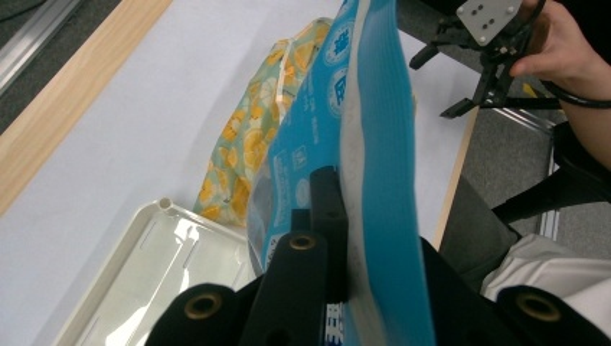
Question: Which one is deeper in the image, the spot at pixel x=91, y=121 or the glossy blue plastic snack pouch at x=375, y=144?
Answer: spot at pixel x=91, y=121

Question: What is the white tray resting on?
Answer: A white tabletop

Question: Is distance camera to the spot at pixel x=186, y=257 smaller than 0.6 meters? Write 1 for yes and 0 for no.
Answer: 1

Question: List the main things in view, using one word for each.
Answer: Package, bag, tray, table, gripper, hand, floor

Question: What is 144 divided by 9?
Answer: 144 divided by 9 is 16.

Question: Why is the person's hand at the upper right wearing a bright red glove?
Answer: The hand isn't wearing a red glove; it is bare and holding a black and silver device.

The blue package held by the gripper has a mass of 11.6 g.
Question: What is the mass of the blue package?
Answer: The blue package has a mass of 11.6 g.

